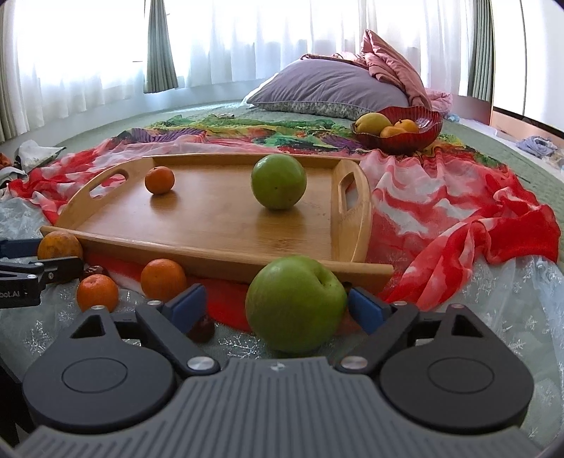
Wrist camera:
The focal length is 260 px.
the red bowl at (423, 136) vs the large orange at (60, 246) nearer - the large orange
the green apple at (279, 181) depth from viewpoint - 24.7 centimeters
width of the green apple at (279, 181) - 5.5 centimeters
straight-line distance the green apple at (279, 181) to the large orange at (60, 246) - 21.7 centimeters
